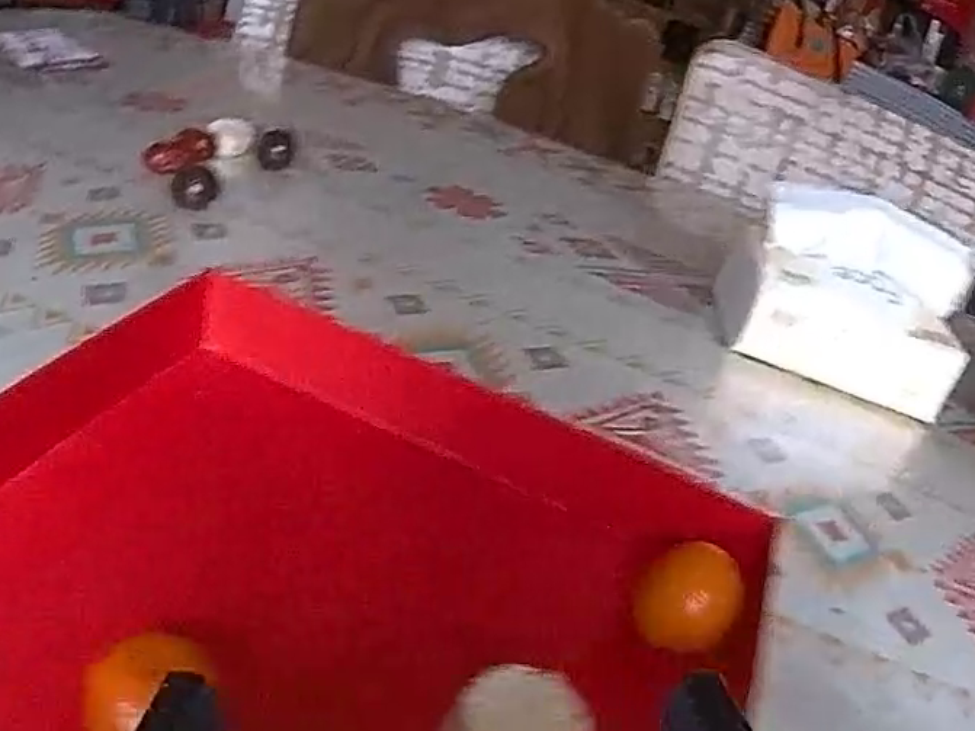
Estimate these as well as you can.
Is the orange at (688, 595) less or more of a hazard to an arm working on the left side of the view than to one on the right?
less
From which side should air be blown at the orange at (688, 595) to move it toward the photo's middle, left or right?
right
